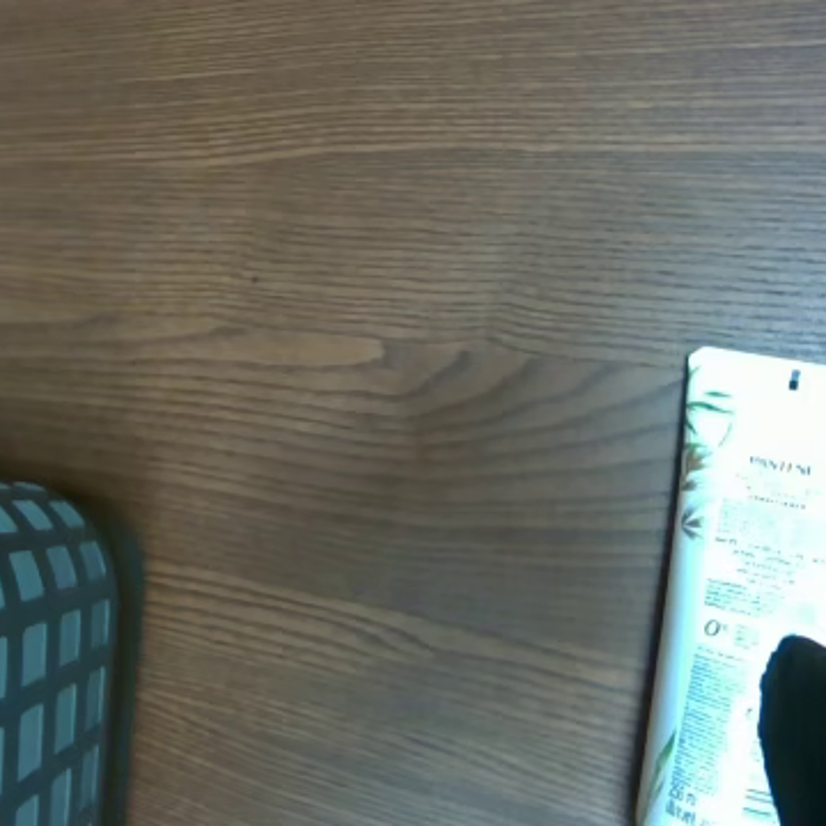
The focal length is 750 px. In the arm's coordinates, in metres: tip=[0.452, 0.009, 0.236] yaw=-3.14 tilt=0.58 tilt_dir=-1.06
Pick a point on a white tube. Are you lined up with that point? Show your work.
White tube: at (797, 423)
Going straight down, the gripper lands at: (523, 518)
Offset right in the picture ≈ 0.103 m
Offset up in the picture ≈ 0.041 m
Picture right, in the arm's axes = (cos(yaw), sin(yaw)) = (cos(-3.14), sin(-3.14)) = (-1.000, -0.002)
Picture up, in the arm's axes = (-sin(yaw), cos(yaw)) = (0.002, -1.000)
Move = offset right * picture right + offset up * picture up = 0.103 * (-1.000, -0.002) + 0.041 * (0.002, -1.000) = (-0.103, -0.041) m
Target = tip + move = (0.452, 0.009) + (-0.103, -0.041) = (0.349, -0.032) m
Length of the move = sqrt((-0.103)^2 + (-0.041)^2) = 0.111 m
Lined up (within 0.02 m)? 0.111 >= 0.02, so no
